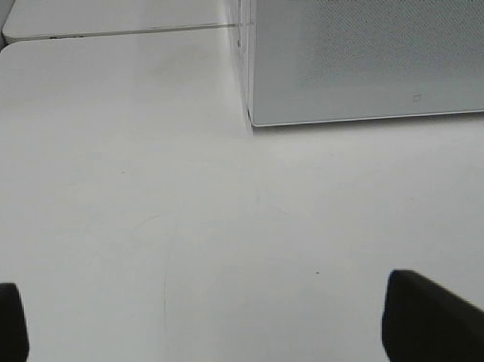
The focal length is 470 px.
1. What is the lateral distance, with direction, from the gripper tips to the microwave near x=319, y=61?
Right by 11 cm.
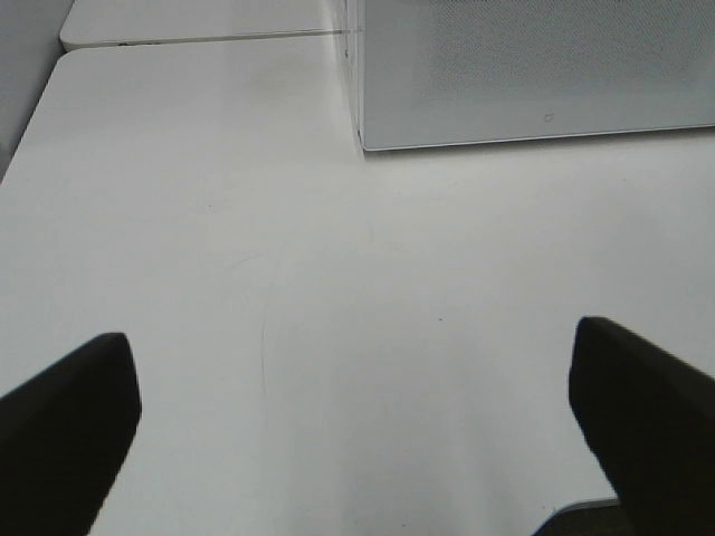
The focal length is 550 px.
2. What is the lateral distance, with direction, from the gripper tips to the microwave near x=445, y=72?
Right by 8 cm.
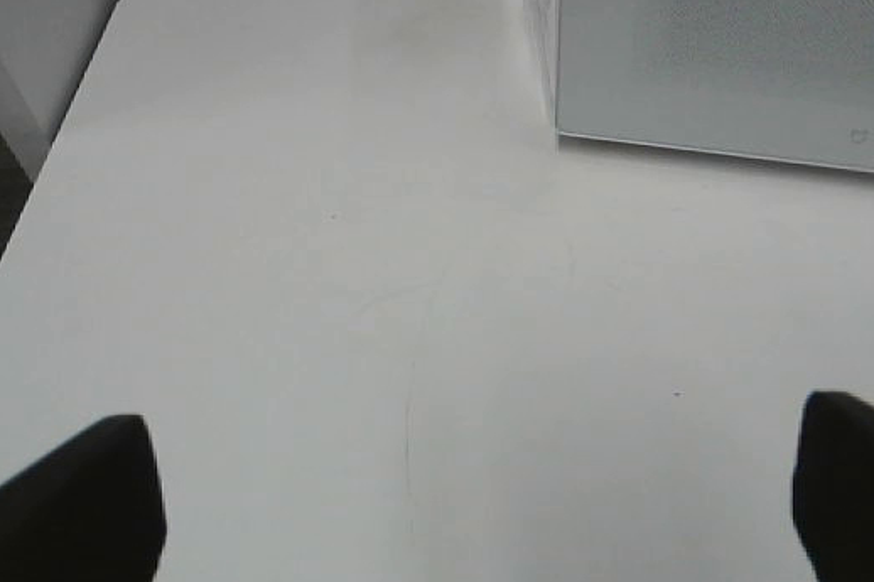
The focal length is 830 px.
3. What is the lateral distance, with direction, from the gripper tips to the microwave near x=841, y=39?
Right by 19 cm.
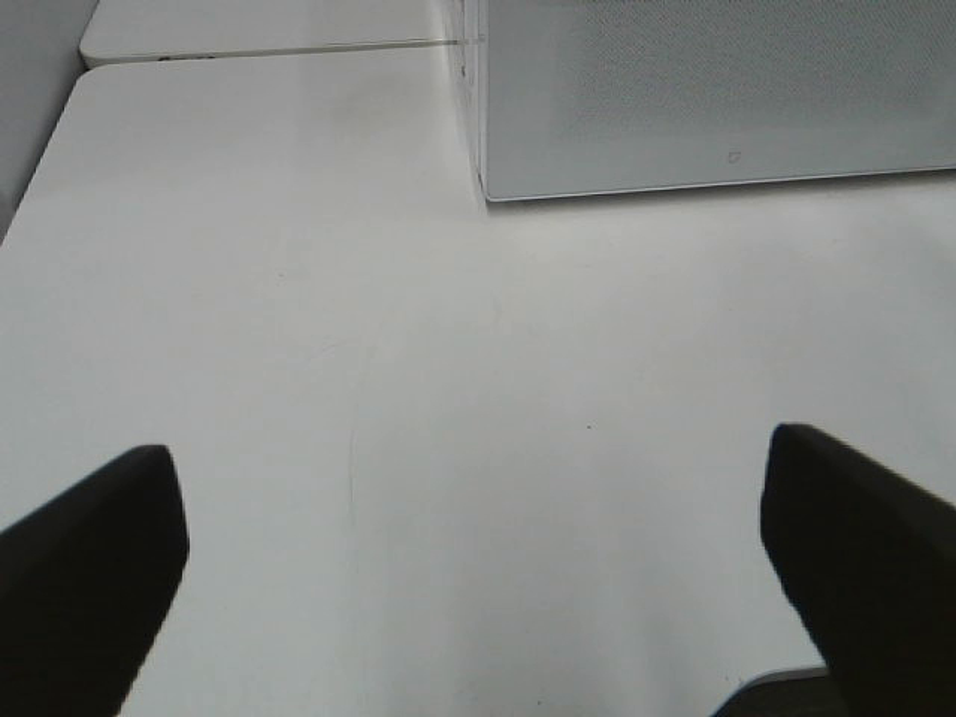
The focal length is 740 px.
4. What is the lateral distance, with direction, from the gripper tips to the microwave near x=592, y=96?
Right by 8 cm.
